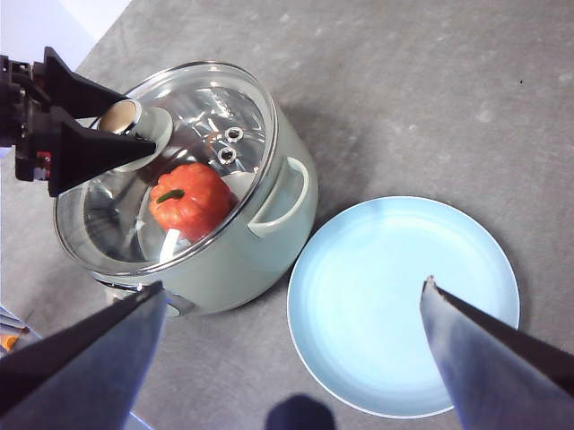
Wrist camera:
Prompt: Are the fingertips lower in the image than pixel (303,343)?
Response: no

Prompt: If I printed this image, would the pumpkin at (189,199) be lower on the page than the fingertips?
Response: no

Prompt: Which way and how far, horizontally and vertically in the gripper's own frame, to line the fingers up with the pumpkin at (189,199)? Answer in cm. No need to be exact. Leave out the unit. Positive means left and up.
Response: 10, -6

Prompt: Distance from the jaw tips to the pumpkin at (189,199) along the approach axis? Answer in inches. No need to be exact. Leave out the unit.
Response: 10

